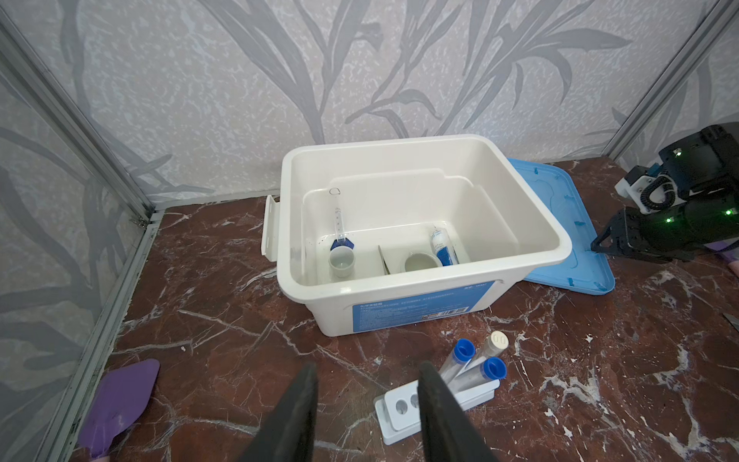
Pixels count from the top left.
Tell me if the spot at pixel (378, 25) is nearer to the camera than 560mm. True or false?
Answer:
True
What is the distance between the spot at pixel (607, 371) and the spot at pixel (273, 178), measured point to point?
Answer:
They're about 674mm apart.
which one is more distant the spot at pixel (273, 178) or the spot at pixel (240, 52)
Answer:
The spot at pixel (273, 178) is the more distant one.
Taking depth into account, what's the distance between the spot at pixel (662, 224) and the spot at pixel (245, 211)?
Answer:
701mm
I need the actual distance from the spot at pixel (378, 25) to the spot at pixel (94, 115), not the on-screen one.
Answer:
Approximately 494mm.
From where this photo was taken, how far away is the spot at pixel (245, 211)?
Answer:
It's roughly 539mm from the lens.
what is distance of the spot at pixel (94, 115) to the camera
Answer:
Somewhere near 431mm.
